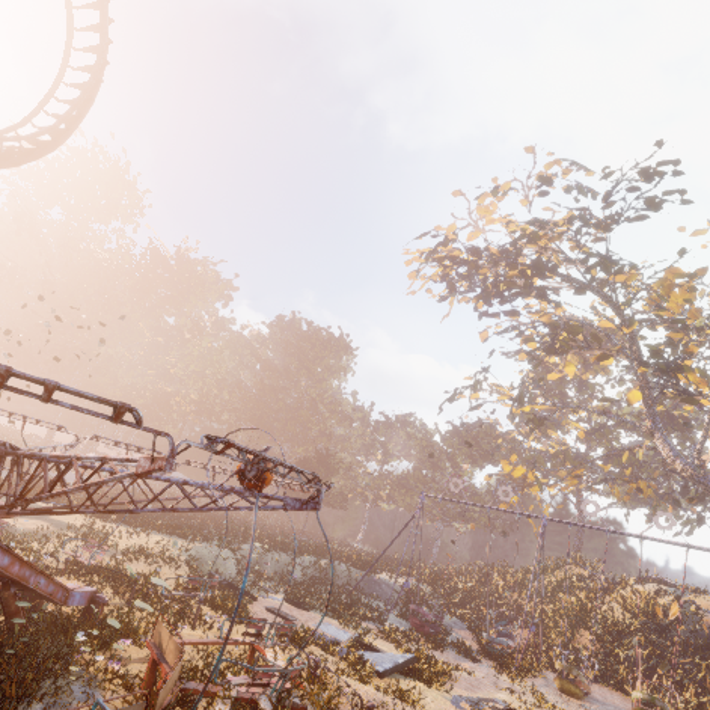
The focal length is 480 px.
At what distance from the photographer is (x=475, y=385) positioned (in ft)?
114

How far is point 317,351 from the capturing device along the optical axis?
6485 cm

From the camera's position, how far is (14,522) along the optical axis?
58.0ft

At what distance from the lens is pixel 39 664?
7.61 meters

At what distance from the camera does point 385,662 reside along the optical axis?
14.2m

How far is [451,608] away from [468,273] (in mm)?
20659

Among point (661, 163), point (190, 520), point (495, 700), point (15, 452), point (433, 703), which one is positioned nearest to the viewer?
point (15, 452)

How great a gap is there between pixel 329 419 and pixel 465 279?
116 feet

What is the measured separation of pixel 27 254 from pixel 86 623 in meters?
61.2

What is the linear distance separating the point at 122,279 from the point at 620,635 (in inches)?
2639

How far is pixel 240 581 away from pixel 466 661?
9.83 metres

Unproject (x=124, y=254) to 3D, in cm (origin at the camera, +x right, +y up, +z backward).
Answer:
(-3236, 1398, -6457)

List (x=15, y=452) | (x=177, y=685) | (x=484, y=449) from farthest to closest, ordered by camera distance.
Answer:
(x=484, y=449)
(x=177, y=685)
(x=15, y=452)

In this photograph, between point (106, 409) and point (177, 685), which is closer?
point (177, 685)

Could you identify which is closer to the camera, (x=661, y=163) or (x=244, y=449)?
(x=244, y=449)

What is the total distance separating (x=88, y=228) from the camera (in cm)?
6371

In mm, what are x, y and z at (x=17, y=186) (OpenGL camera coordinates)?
(-45451, 22567, -60909)

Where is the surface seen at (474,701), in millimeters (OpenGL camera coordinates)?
(3118, -9338, -13183)

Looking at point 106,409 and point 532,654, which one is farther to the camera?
point 106,409

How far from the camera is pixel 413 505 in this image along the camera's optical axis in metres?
60.6

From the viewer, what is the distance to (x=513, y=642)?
22.5m

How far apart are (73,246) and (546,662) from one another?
2421 inches

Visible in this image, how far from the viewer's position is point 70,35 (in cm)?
1928
